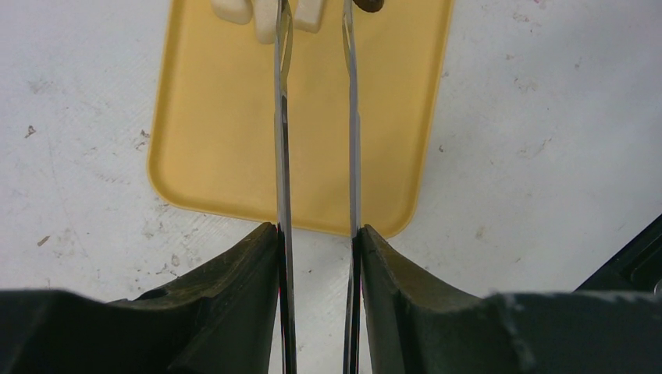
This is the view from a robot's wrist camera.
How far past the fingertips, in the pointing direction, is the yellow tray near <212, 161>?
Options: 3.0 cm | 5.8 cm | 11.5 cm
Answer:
11.5 cm
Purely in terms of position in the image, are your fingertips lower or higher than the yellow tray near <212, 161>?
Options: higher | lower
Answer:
lower
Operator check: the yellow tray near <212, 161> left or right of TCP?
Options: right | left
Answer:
left
